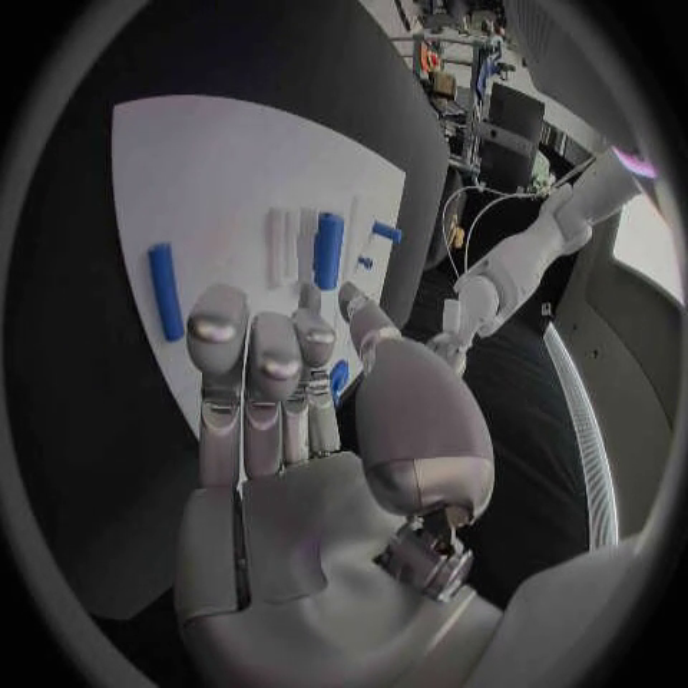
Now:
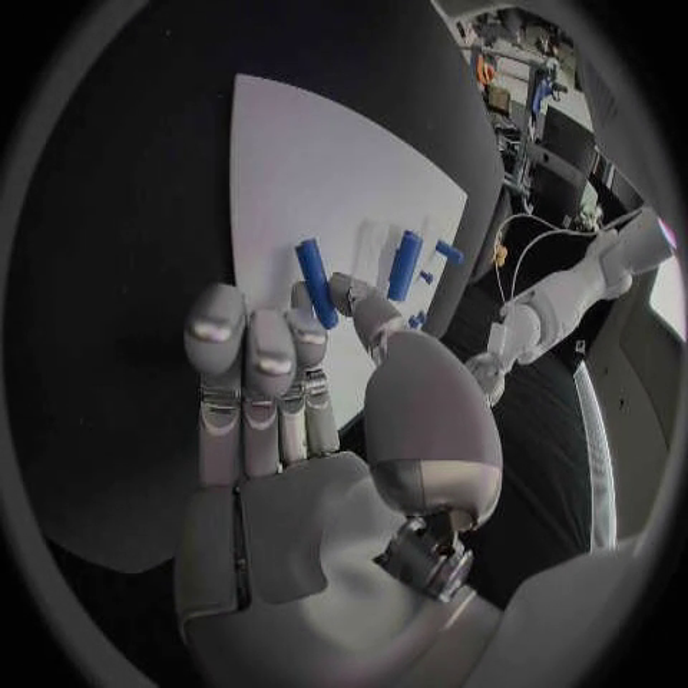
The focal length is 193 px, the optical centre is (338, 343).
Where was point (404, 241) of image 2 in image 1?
[323, 224]
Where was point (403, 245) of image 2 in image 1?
[322, 229]
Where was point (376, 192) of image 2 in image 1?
[282, 177]
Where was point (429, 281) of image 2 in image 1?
[369, 267]
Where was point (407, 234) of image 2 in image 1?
[326, 216]
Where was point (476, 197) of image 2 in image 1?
[415, 174]
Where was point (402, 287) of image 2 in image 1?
[329, 273]
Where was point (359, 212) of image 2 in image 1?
[263, 201]
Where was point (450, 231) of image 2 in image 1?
[392, 214]
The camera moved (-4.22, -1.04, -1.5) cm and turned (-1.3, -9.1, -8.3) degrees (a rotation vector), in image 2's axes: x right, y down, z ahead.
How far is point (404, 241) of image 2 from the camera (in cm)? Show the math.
Same point in image 1: (323, 224)
Lens distortion: too large to triangulate
Estimated depth ~ 17.9 cm
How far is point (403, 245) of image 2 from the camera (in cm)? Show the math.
Same point in image 1: (322, 229)
Lens distortion: too large to triangulate
Estimated depth ~ 18.3 cm
